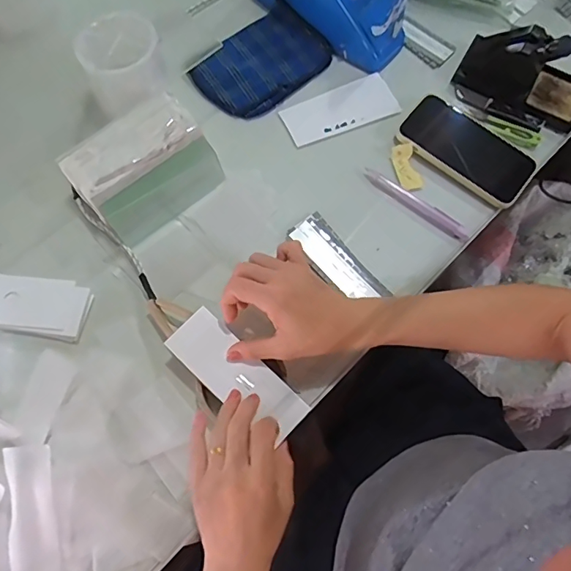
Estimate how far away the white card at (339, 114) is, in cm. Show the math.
Edges: (286, 128), (390, 90)
Real size parallel to the image plane ≈ 13.9 cm
Apparent size = √((390 − 286)² + (128 − 90)²) = 111 px
Focal length ≈ 480 px
Distance = focal length × real size / apparent size = 480 × 13.9 / 111 = 60.1 cm
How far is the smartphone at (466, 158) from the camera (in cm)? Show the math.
Edges: (409, 114), (523, 189)
Real size parallel to the image plane ≈ 16.4 cm
Apparent size = √((523 − 409)² + (189 − 114)²) = 136 px
Distance = focal length × real size / apparent size = 480 × 16.4 / 136 = 57.9 cm
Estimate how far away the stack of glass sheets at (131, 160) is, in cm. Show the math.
Edges: (89, 206), (199, 128)
Real size parallel to the image plane ≈ 14.9 cm
Apparent size = √((199 − 89)² + (206 − 128)²) = 135 px
Distance = focal length × real size / apparent size = 480 × 14.9 / 135 = 53.0 cm
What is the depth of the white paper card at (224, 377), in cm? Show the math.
Edges: (181, 325), (292, 430)
Real size parallel to the image plane ≈ 14.5 cm
Apparent size = √((292 − 181)² + (430 − 325)²) = 153 px
Distance = focal length × real size / apparent size = 480 × 14.5 / 153 = 45.5 cm
